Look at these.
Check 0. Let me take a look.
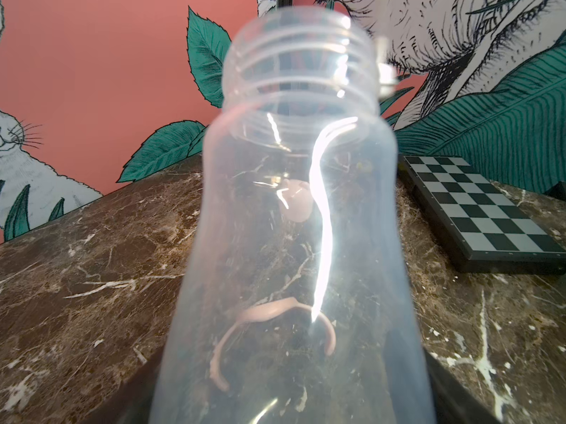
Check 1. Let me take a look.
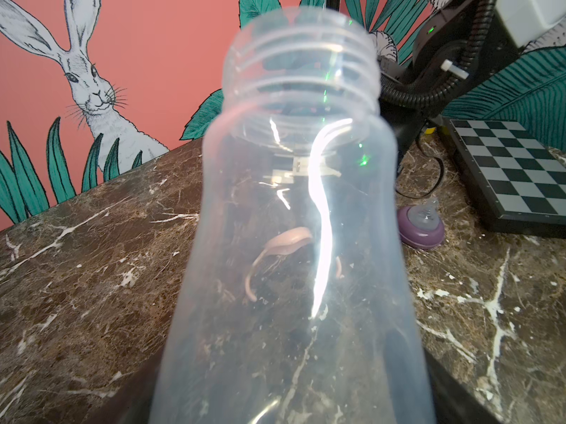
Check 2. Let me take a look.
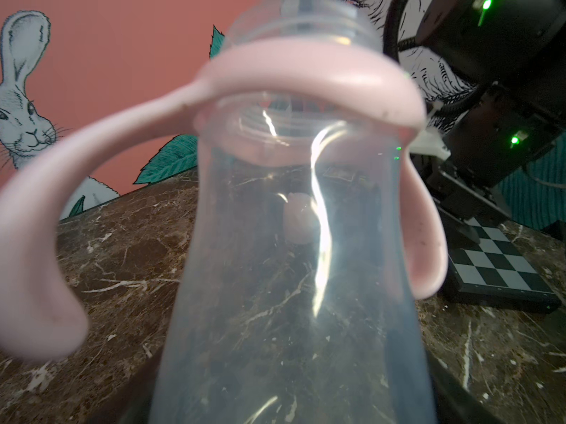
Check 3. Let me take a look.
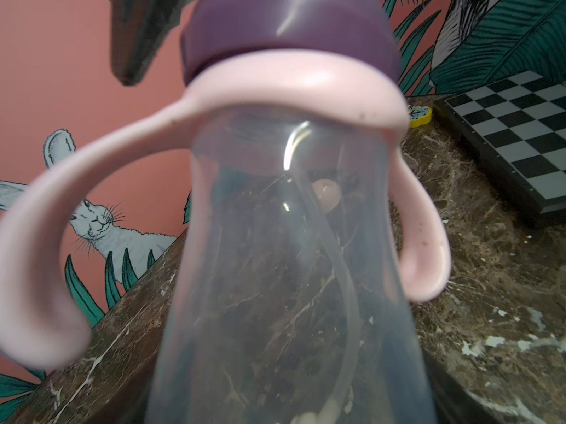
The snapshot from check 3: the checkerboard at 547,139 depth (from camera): 0.30 metres
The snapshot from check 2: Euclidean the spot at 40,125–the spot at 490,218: 0.60 metres
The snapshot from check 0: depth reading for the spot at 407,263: 0.35 metres
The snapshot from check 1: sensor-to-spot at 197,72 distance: 0.54 metres
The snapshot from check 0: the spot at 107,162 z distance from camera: 0.47 metres
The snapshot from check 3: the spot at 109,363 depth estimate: 0.39 metres
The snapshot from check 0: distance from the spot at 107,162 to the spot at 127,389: 0.53 metres
